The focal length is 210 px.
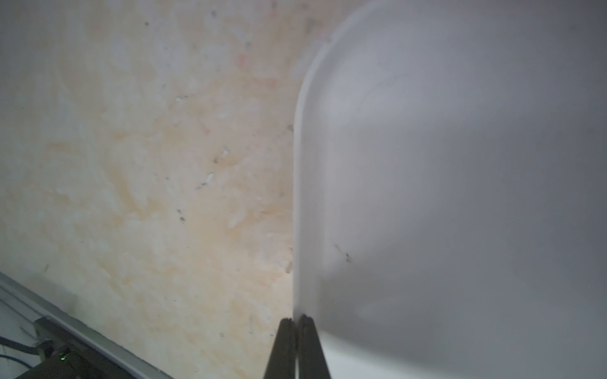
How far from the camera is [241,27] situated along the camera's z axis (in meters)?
0.104

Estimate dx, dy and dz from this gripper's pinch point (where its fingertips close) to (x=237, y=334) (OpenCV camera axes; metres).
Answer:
(-0.050, 0.043, 0.058)

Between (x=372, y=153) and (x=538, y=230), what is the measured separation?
6.3 cm

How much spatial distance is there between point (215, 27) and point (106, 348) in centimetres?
32.4

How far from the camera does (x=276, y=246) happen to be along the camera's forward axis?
123 millimetres

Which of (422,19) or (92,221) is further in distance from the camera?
(92,221)

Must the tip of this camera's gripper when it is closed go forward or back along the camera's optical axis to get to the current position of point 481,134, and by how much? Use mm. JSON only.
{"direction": "back", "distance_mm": 19}

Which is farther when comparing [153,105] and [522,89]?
[153,105]

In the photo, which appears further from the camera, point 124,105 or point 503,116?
point 124,105

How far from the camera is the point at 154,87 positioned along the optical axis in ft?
0.436

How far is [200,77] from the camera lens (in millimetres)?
118

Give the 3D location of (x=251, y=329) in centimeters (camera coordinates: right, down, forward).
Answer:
(-3.3, 8.6, 14.5)

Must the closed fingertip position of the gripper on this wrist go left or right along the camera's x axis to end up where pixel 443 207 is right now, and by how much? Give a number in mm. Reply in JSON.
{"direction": "right", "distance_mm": 53}

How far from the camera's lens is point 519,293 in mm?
83

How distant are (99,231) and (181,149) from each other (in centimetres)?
13.9

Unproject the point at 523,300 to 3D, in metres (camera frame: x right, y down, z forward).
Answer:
(0.087, 0.039, 0.083)

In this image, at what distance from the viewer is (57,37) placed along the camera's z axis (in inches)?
6.33

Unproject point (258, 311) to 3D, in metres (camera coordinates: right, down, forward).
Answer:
(-0.028, 0.072, 0.139)

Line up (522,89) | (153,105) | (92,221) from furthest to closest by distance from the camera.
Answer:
(92,221)
(153,105)
(522,89)

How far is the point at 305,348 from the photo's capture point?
73mm

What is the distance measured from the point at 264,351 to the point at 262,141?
0.131 meters

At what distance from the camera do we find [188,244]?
0.497 ft

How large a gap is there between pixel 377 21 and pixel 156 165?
151 mm

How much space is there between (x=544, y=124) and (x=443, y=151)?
2.9 cm

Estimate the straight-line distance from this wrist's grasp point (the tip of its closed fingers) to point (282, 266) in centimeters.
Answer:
3.6

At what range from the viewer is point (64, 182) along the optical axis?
0.201 m

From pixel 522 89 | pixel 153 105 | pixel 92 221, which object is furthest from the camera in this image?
pixel 92 221
